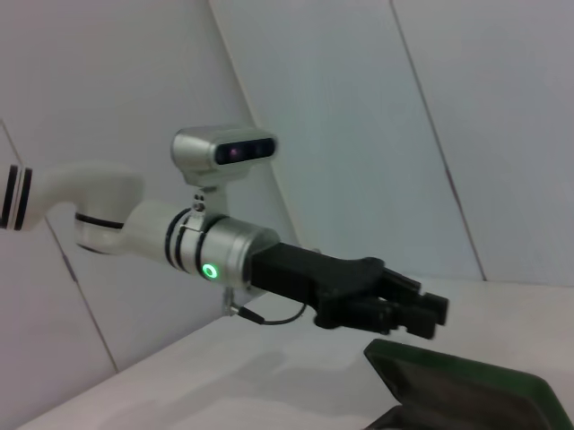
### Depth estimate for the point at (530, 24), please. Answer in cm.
From where the picture was taken, the point at (530, 24) is about 60 centimeters away.

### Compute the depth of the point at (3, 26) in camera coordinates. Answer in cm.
The z-distance from the camera to the point at (3, 26) is 82 centimeters.

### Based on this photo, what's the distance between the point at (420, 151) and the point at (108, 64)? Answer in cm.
Straight-line distance, the point at (420, 151) to the point at (108, 64): 53 centimeters.

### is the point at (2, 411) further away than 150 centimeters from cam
no

